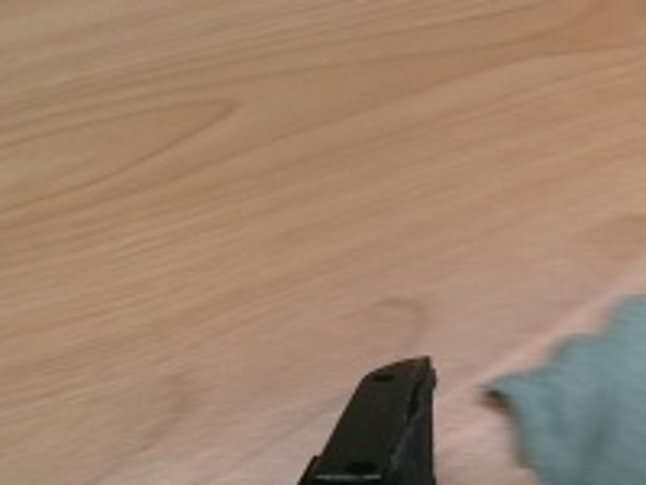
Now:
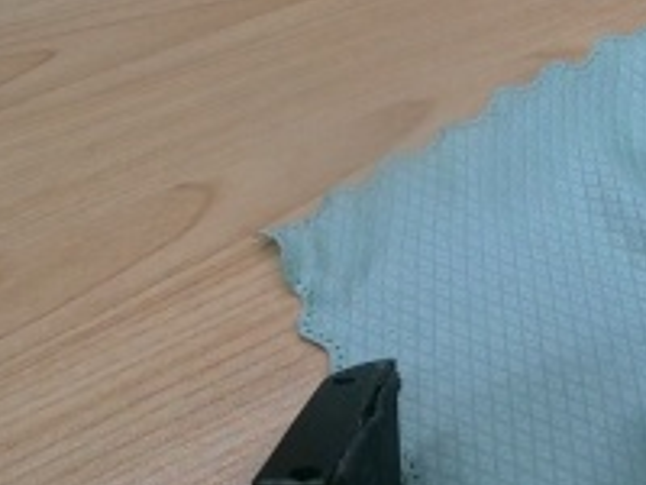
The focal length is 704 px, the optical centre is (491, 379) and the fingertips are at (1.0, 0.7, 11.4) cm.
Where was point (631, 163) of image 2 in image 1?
out of view
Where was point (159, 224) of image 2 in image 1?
[368, 350]
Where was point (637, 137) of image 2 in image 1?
out of view
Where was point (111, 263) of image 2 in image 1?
[317, 396]
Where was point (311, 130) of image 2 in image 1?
[530, 243]
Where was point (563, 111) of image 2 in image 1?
out of view
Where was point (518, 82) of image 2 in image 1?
out of view
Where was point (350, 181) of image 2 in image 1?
[581, 324]
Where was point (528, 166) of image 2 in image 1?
out of view
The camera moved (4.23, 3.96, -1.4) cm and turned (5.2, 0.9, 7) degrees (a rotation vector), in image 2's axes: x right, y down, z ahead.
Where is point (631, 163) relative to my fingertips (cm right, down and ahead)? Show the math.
Match in image 1: out of view, so can't triangulate
Depth by eye: about 14.6 cm
Right of the camera = (x - centre x) * depth / focal length = (631 - 491) * 14.6 / 704 = 2.9 cm
Down from the camera = (y - centre y) * depth / focal length = (163 - 379) * 14.6 / 704 = -4.5 cm
From the fingertips = (right, down, depth) - fingertips = (2.9, -4.5, 14.6) - (1.0, 0.7, 11.4) = (1.9, -5.2, 3.2) cm
Between the fingers? no
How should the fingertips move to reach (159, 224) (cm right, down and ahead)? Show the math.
Match in image 1: (368, 350)
Lens distortion: small
With the camera's turn undone = (368, 350) rotated by (-5.2, -0.9, -7) degrees = (358, 430)
Parallax in y = 430 - 224 = 206 px
Pixels from centre = 430 - 379 = 51 px
Depth = (focal length * move down - pixels from centre * move ahead) / parallax = (704 * 3.96 - 51 * (-1.4)) / 206 = (2787.84 - (-71.4)) / 206 = 2859.24 / 206 = 13.9 cm
Right of the camera = (x - centre x) * depth / focal length = (159 - 491) * 13.9 / 704 = -6.6 cm
Down from the camera = (y - centre y) * depth / focal length = (224 - 379) * 13.9 / 704 = -3.1 cm
From the fingertips = (right, down, depth) - fingertips = (-6.6, -3.1, 13.9) - (1.0, 0.7, 11.4) = (-7.6, -3.8, 2.5) cm
Between the fingers? no
